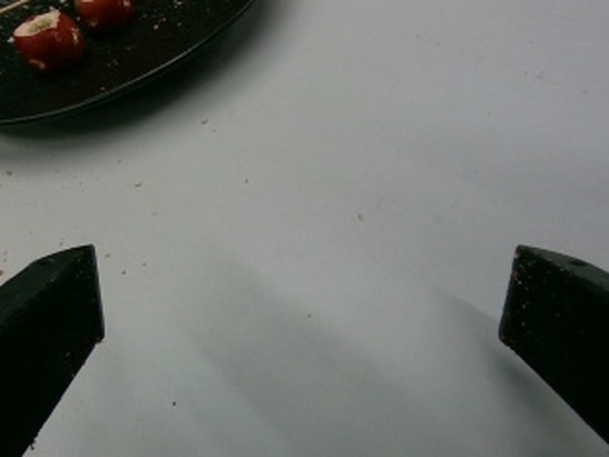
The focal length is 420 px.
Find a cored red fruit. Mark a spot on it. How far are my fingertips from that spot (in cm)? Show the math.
Where the fingertips would meet: pixel (294, 252), depth ≈ 11.2 cm
Cored red fruit: pixel (48, 37), depth ≈ 19.5 cm
Forward = object depth - fingertip depth = 19.5 - 11.2 = 8.3 cm
Right of the fingertips ≈ -11.0 cm
Down from the fingertips ≈ -9.7 cm
Straight-line distance = √(forward² + right² + down²) = √(8.3² + (-11.0)² + (-9.7)²) = 16.9 cm
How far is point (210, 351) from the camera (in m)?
0.118
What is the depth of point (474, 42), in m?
0.167
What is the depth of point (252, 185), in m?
0.151
